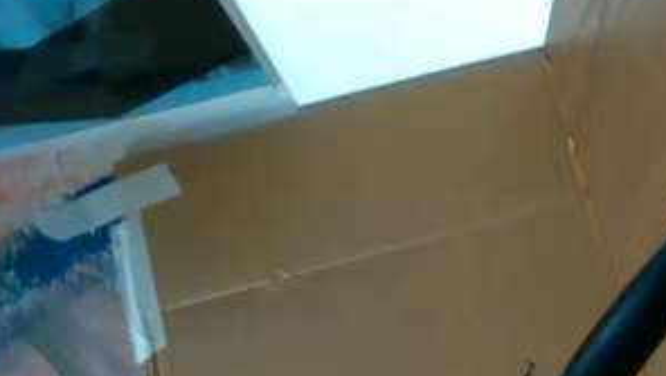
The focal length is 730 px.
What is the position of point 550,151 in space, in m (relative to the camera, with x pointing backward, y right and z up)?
(-0.933, 0.287, 0.048)

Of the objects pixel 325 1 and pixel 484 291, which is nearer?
pixel 325 1

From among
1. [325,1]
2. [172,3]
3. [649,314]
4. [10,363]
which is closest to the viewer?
[649,314]

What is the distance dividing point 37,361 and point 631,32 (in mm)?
813

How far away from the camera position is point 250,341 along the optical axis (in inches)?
37.23

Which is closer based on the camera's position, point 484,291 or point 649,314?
point 649,314

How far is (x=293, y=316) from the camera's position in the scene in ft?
3.091

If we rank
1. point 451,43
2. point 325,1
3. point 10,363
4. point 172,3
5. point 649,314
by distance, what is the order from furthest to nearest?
point 10,363
point 451,43
point 172,3
point 325,1
point 649,314

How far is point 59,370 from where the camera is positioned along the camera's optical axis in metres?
0.985

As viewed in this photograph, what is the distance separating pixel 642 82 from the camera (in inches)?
23.73

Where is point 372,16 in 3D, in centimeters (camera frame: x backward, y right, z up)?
(-84.6, 4.8, 19.5)

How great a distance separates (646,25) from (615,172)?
9.53 inches

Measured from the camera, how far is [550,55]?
3.104ft

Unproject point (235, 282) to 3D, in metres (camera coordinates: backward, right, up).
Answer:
(-0.968, -0.119, -0.121)

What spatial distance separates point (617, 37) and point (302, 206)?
1.558 ft

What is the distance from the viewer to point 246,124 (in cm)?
102.0

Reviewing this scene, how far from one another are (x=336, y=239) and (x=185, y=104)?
28.1cm

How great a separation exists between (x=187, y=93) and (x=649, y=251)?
2.116ft

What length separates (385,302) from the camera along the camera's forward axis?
92.2 cm

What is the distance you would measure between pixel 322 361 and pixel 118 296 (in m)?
0.278

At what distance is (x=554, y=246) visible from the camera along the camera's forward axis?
0.901 m

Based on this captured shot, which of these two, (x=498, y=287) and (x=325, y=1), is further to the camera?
(x=498, y=287)

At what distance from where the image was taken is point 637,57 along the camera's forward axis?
602 millimetres
